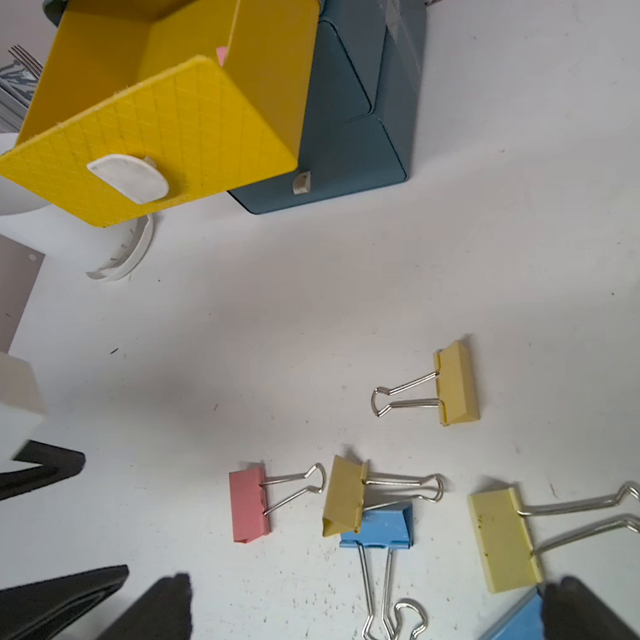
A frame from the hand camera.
If the gripper must avoid moving toward the yellow clip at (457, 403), should it shift right or left in the camera image?
Left
Would a gripper nudging the yellow drawer at (177, 72) straight to the image's vertical midline push it right or left?
Right
In a 180-degree rotated copy of this photo, is the gripper to the left of the yellow clip?
No
Suppose the yellow drawer at (177, 72) and a cup placed at the exact middle of the image trade positions. Which way does the yellow drawer at (177, 72) travel, right or left?
Right
